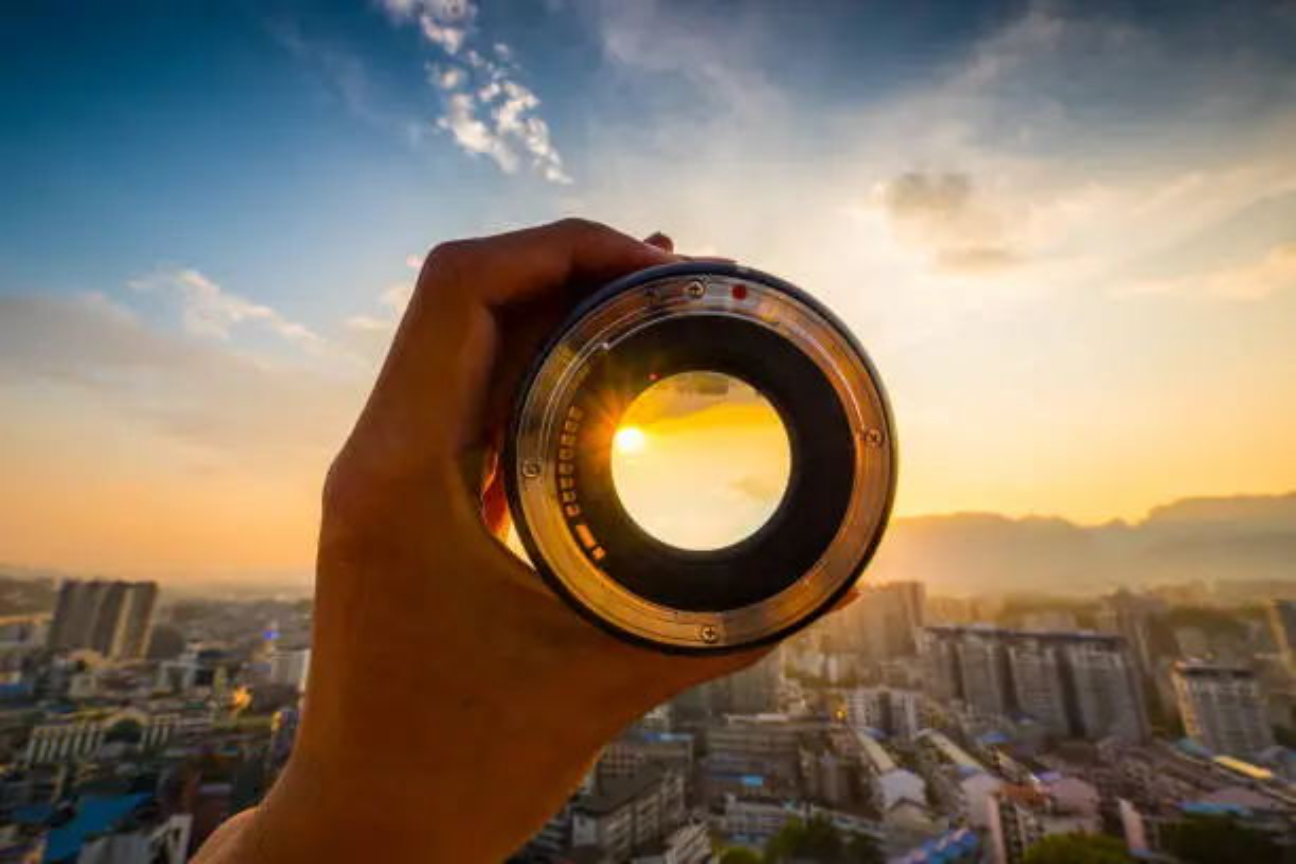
Checking: how far is the metal lens mount ring at (746, 352) from the lens glass at (702, 460)?
2.1 cm.
What's the actual width across the lens glass?
(A) 3.1 cm
(B) 2.0 cm
A
the metal lens mount ring, width
(A) 3.4 cm
(B) 6.4 cm
B
Range to the lens glass?
(A) 29.0 cm
(B) 13.3 cm
B
